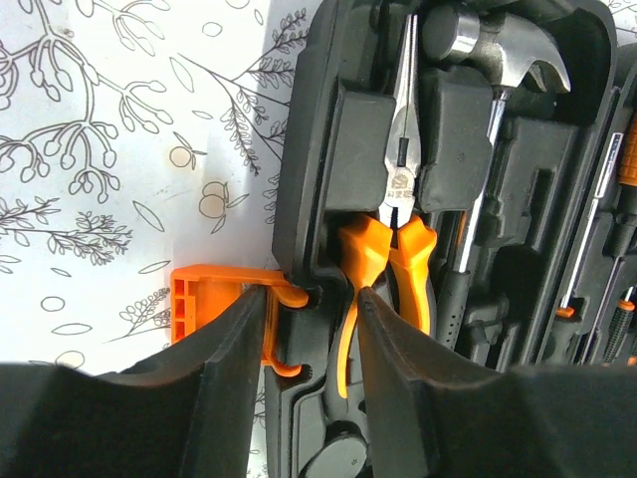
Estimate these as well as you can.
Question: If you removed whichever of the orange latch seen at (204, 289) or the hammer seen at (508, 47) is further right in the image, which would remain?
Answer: the orange latch

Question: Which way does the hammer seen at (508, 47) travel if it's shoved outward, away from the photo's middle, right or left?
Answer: right

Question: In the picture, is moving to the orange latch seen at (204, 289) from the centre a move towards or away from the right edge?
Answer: away from

